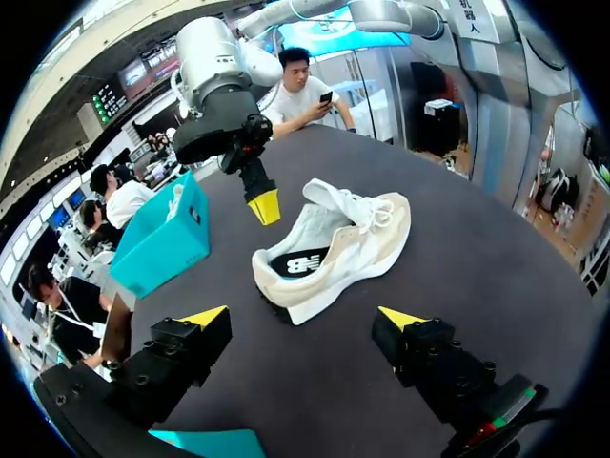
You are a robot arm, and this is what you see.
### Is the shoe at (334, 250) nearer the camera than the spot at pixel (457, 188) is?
yep

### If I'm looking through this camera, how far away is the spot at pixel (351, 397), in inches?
Looks like 7.4 in.

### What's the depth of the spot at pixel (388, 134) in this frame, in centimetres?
I'd estimate 184.3 cm.

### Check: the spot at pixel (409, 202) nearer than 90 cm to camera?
yep

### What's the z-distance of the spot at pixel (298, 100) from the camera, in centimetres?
97.8 cm from the camera.

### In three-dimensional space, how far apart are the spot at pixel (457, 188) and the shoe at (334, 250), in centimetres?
Best guess: 37.2 cm.

